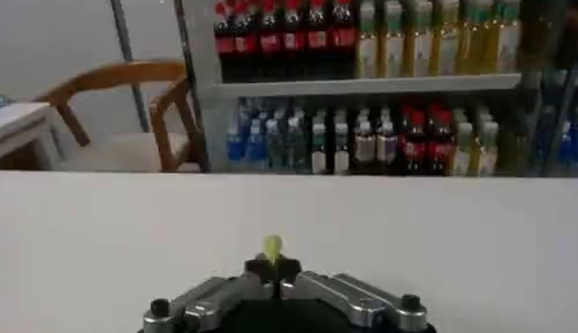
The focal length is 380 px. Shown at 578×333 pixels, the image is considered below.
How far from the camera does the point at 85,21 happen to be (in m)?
1.834

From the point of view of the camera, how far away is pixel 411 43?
110.6 cm

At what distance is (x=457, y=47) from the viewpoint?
1.089m

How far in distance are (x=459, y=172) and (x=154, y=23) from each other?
145.5 cm

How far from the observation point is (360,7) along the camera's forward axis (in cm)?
112.2

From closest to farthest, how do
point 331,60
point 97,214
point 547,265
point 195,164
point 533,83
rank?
point 547,265 < point 97,214 < point 533,83 < point 331,60 < point 195,164

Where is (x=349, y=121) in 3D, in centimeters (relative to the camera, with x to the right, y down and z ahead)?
(20.0, -14.9, 130.8)

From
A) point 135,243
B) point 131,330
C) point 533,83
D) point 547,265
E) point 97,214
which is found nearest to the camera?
point 131,330

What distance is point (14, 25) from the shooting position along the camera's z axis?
191.8cm

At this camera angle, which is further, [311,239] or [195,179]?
[195,179]

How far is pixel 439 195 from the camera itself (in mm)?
436

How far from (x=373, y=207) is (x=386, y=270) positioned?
98mm

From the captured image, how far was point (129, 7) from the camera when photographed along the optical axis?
69.45 inches

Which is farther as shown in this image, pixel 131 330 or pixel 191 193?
pixel 191 193

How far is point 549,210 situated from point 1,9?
245.5cm

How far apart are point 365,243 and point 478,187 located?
0.168 m

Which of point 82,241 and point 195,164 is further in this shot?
point 195,164

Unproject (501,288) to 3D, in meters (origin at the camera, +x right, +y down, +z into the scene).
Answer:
(0.168, 0.097, 0.308)

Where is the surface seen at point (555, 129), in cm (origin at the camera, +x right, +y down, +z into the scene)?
(67.4, -9.2, 101.2)

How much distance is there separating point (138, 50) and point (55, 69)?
0.535 metres

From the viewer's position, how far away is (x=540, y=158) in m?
1.088

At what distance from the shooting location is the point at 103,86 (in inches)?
61.73

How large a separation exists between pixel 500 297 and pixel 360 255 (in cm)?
11.3
